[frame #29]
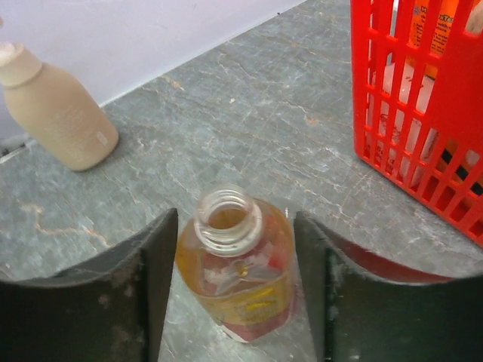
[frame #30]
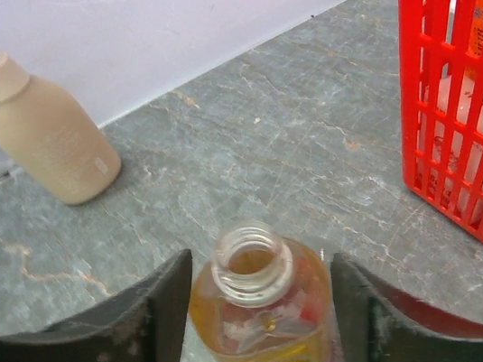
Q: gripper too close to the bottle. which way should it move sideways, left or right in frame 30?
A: right
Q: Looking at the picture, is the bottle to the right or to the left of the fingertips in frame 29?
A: left
